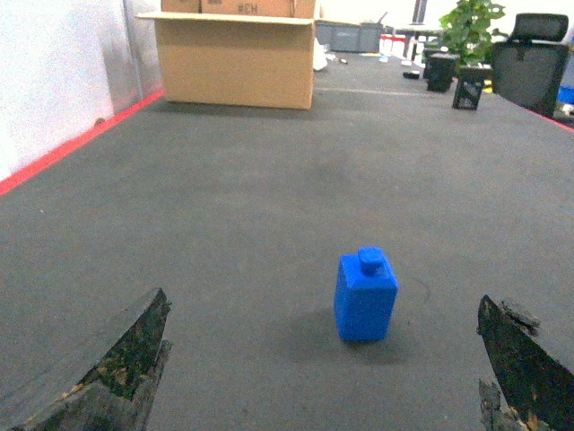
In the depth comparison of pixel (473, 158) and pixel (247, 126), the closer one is pixel (473, 158).
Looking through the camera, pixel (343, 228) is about 20.8 inches away.
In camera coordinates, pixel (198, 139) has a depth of 33.4 inches.
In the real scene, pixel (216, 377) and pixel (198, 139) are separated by 25.6 inches, point to point.
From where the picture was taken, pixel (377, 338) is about 13.8 inches away.
